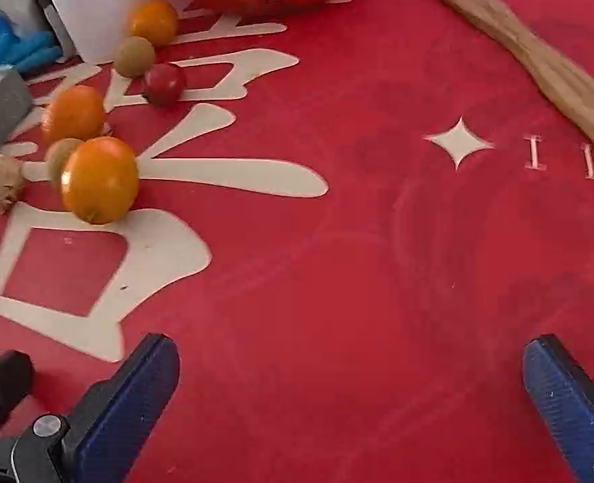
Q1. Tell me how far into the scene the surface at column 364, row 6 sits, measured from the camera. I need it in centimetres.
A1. 23.3 centimeters.

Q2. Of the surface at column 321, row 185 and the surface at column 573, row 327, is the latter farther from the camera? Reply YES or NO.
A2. NO.

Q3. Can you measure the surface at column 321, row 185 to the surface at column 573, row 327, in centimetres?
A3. 10.3 centimeters.

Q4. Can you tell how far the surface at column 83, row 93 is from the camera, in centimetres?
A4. 18.3 centimeters.

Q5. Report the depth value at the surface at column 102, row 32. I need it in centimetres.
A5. 23.8 centimeters.

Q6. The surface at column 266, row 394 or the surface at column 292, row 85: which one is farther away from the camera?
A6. The surface at column 292, row 85.

